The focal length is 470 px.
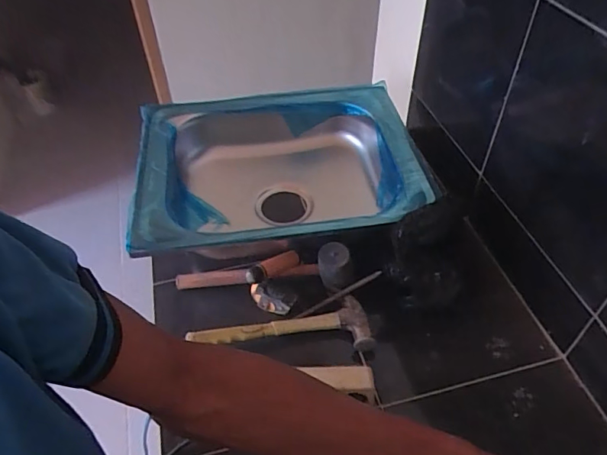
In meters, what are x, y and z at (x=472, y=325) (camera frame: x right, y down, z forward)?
(0.259, 0.150, 0.724)

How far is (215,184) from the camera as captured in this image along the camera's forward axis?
1.019 meters

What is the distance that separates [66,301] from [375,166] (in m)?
0.785

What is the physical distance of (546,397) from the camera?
2.168ft

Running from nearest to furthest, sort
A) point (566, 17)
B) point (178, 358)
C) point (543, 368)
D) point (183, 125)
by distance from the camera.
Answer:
point (178, 358), point (566, 17), point (543, 368), point (183, 125)

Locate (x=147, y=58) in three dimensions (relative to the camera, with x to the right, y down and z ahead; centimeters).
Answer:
(-68.2, -74.1, 206.8)

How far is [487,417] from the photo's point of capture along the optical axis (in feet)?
2.117

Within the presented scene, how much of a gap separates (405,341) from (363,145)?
479 mm

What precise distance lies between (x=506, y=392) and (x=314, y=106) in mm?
675

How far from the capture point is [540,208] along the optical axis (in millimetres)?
778

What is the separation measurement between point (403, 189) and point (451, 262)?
159mm

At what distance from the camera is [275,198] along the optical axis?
103.5 cm

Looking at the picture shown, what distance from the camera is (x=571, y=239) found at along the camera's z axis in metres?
0.760

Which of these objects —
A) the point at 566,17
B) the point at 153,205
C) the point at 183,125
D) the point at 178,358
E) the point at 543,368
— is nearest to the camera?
the point at 178,358

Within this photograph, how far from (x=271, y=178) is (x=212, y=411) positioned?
722mm

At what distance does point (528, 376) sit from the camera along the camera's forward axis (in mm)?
690

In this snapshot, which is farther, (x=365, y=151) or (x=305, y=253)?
(x=365, y=151)

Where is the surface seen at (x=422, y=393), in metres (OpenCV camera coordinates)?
(0.171, 0.239, 0.679)

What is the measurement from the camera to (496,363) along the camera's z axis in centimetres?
70.5

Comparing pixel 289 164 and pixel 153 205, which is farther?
pixel 289 164

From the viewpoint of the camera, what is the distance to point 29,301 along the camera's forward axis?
0.284m

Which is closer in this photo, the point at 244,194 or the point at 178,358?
the point at 178,358

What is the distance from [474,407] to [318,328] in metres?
0.248
